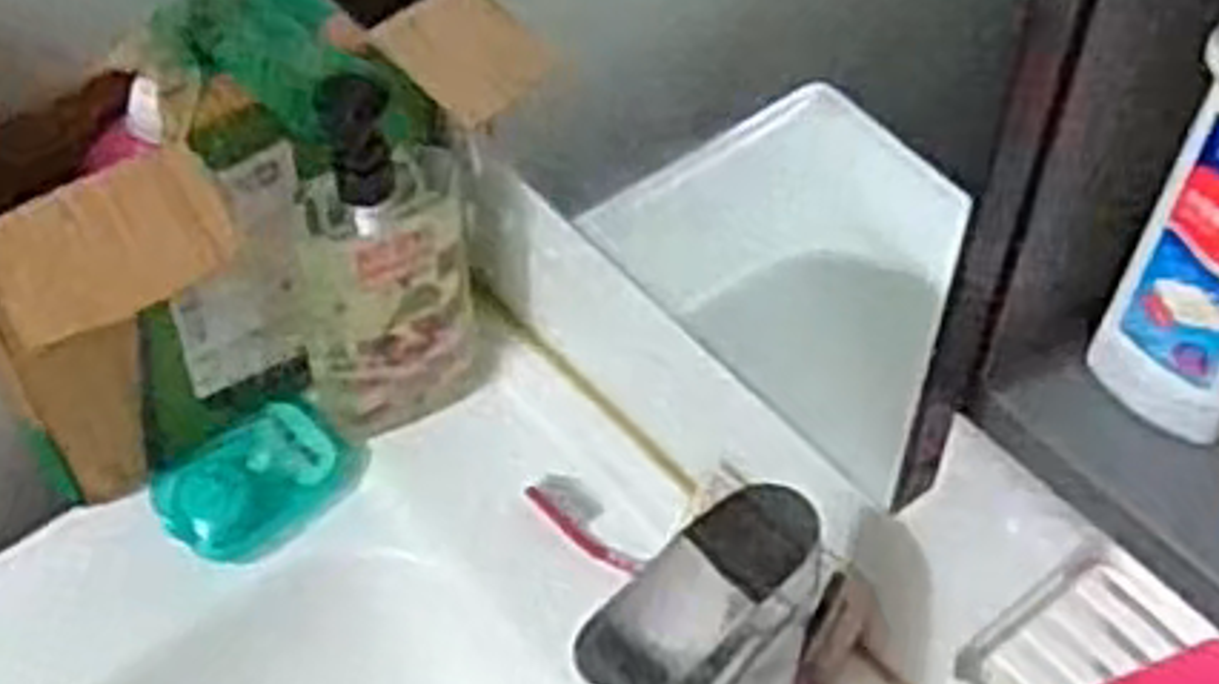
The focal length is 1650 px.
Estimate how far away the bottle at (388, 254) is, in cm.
79.0
